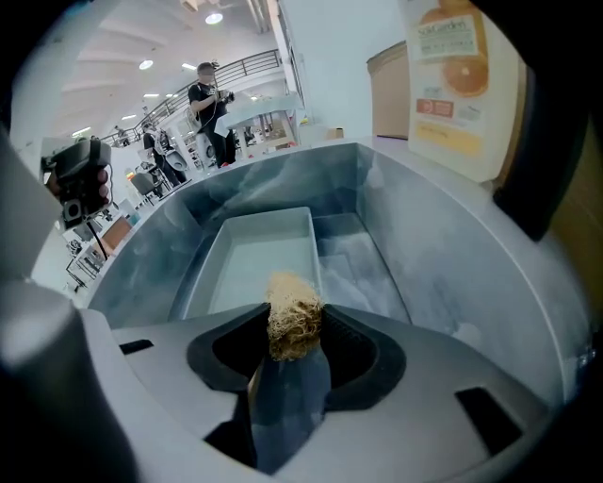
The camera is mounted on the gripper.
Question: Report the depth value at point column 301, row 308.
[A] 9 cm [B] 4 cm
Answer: A

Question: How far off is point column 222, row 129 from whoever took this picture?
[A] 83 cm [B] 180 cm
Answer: A

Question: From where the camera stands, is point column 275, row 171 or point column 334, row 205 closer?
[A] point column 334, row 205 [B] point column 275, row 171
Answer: B

